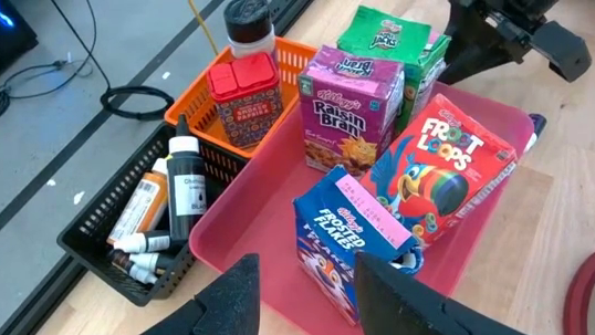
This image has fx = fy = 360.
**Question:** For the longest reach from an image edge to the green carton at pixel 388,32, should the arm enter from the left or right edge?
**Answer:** Left

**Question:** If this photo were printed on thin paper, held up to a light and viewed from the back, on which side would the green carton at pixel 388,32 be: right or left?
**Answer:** Left

